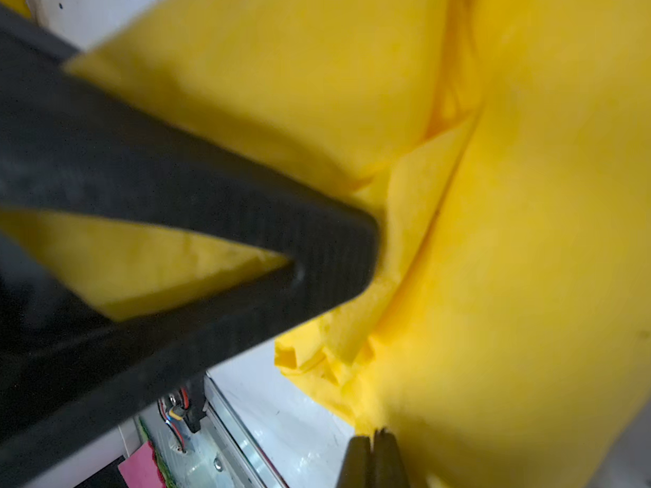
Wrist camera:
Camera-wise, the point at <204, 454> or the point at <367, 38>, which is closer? point at <367, 38>
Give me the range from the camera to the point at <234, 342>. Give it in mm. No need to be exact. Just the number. 62
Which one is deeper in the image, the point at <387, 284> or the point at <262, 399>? point at <262, 399>
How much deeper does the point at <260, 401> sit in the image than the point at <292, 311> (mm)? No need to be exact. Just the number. 120
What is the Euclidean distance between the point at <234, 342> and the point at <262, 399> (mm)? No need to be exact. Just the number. 131
